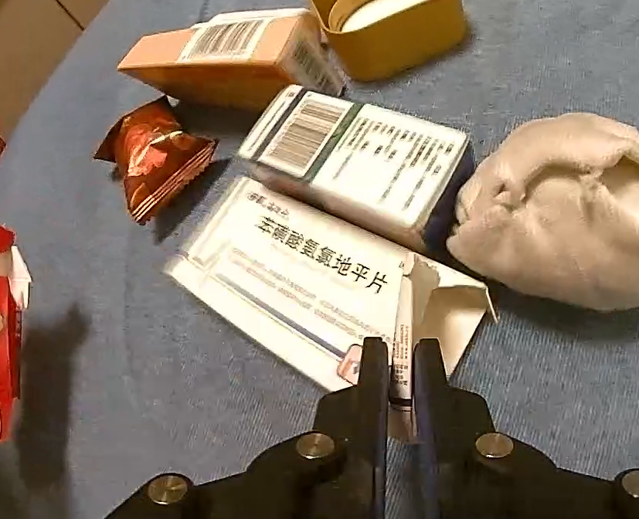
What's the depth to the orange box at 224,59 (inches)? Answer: 6.8 in
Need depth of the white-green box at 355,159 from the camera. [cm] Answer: 14.6 cm
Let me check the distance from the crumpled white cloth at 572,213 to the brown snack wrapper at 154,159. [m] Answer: 0.171 m
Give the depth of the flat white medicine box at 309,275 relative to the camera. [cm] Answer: 15.7 cm
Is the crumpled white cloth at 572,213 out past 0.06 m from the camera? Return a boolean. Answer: true
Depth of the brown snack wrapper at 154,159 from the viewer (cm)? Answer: 20.1 cm
